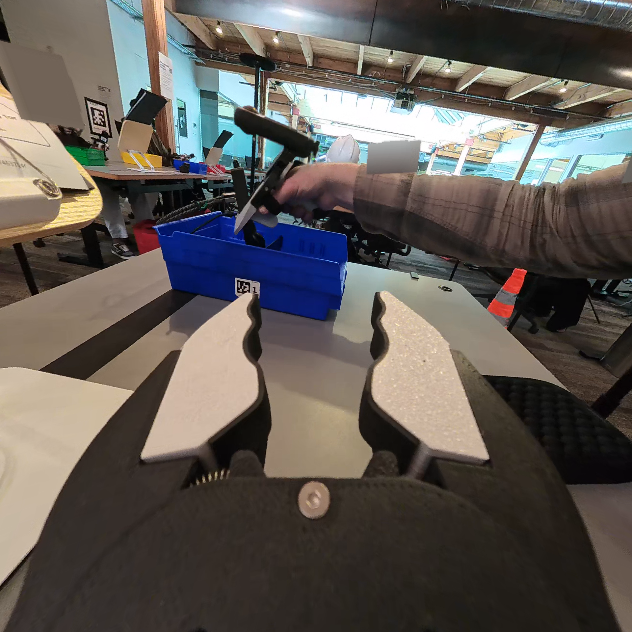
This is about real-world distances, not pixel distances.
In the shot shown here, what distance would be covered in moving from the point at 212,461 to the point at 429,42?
4.731 m

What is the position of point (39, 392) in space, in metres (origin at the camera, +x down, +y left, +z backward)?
(0.067, 0.243, -0.232)

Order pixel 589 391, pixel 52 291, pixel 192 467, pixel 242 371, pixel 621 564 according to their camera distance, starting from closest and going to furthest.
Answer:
1. pixel 192 467
2. pixel 242 371
3. pixel 621 564
4. pixel 52 291
5. pixel 589 391

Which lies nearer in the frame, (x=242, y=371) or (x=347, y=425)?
(x=242, y=371)

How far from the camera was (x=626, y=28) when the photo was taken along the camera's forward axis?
2580 millimetres

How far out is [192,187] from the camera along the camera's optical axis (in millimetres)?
2639

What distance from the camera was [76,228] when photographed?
0.193m

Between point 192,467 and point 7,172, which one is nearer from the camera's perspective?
point 192,467

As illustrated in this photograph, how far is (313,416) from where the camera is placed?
0.861ft

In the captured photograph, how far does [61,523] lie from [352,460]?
21.3 cm

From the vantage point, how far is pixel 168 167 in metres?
2.831

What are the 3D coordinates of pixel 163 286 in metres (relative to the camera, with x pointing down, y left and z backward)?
(-0.049, 0.258, -0.449)

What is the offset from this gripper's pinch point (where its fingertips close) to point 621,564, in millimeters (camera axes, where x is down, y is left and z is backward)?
(190, -220, -49)

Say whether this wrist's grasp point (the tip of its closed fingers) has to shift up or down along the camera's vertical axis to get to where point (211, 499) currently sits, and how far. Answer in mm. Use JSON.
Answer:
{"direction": "down", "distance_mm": 45}

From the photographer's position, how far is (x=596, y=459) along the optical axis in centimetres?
24.8

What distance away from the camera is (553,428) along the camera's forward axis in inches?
10.75

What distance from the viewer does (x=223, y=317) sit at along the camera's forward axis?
0.105 metres

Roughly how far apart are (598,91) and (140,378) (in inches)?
295.93

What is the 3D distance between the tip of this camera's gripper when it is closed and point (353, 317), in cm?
32.3

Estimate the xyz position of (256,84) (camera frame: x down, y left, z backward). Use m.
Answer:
(-2.660, 0.687, -3.050)

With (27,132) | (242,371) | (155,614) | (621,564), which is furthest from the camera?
(621,564)

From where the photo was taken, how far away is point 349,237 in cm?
260.1

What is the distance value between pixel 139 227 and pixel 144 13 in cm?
291.9

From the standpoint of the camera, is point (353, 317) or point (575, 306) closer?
point (353, 317)

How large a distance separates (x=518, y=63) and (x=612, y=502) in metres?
4.835

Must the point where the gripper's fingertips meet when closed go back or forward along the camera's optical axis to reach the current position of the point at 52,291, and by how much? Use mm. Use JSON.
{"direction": "forward", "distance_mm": 245}

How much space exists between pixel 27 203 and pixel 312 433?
251 millimetres
